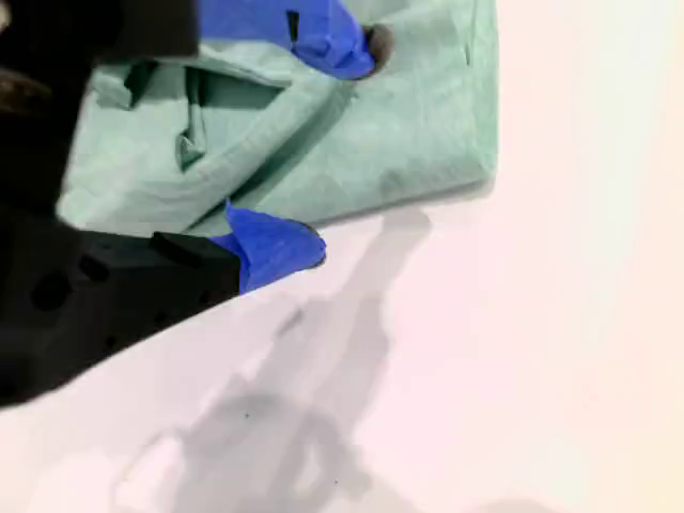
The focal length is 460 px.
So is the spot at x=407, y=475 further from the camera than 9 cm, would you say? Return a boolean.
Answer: True
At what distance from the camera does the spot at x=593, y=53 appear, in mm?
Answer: 175 mm.
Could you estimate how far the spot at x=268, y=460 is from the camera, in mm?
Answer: About 175 mm.
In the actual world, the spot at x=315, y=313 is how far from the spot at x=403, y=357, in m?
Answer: Around 0.042 m, point to point.
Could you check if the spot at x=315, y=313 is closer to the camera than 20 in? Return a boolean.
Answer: True
